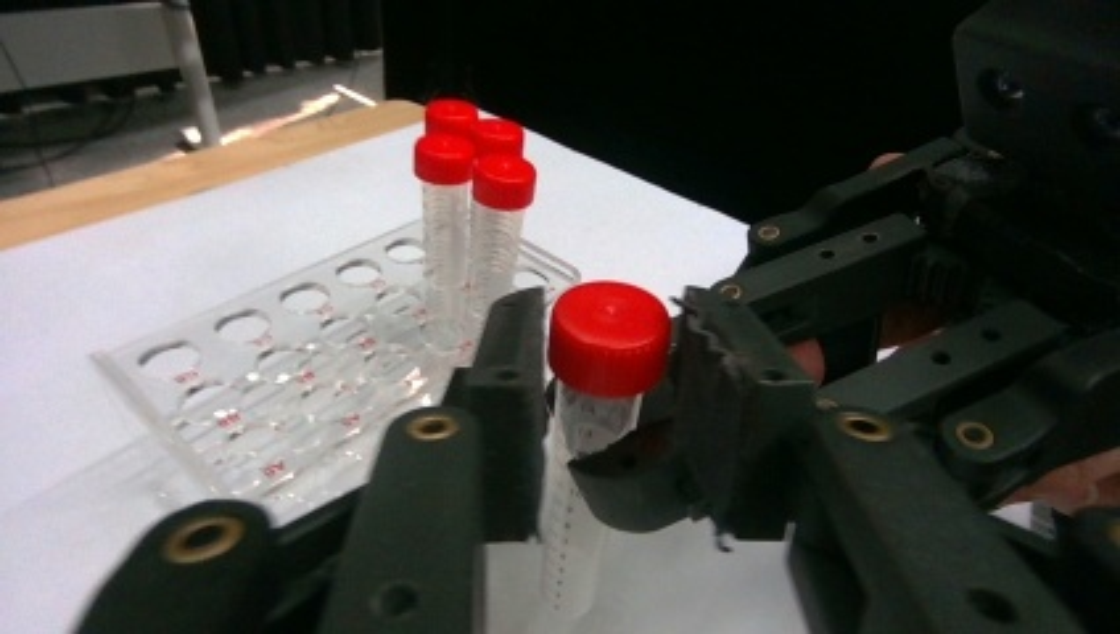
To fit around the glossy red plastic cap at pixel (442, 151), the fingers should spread 0.02m.
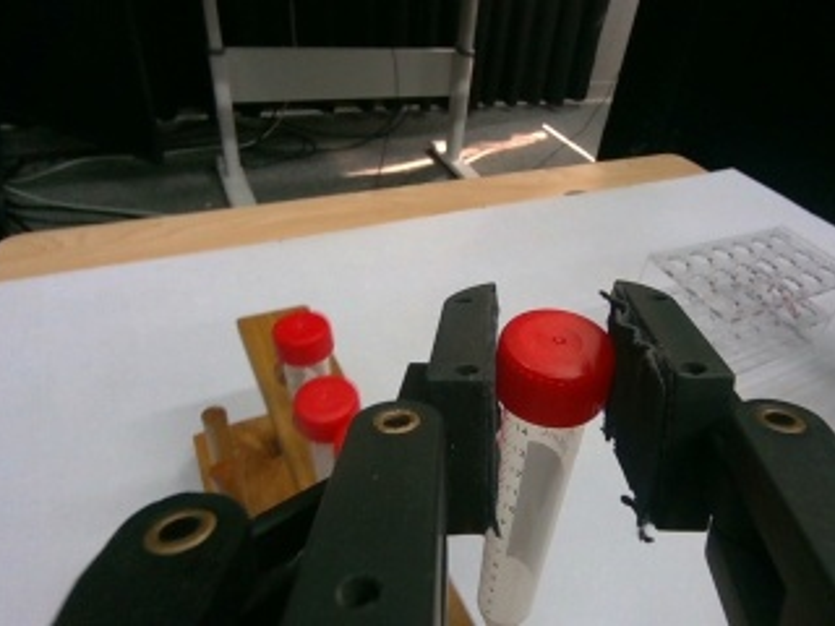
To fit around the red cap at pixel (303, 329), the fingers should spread 0.02m.
